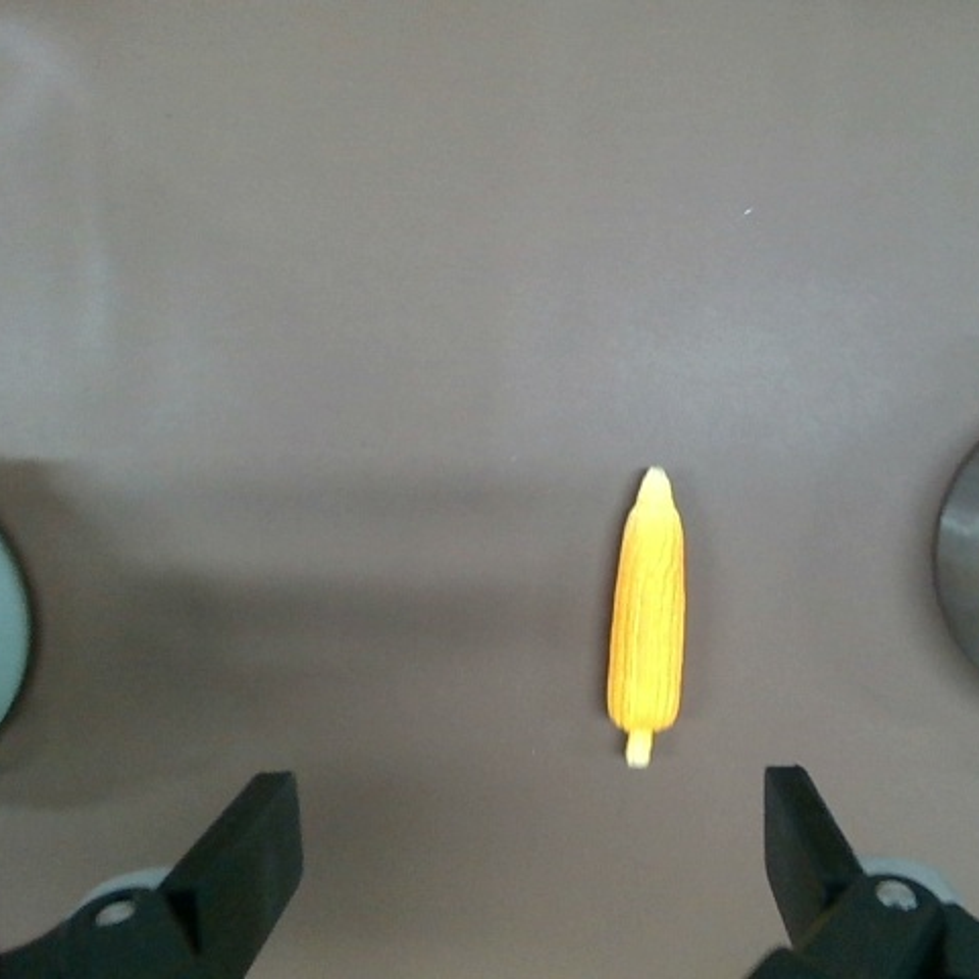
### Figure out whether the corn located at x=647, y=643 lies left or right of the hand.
Easy: right.

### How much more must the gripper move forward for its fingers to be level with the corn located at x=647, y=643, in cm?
35.8 cm in the pointing direction.

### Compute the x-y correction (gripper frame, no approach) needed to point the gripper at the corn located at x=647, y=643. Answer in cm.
Move 5.5 cm to the right and 8.3 cm down.

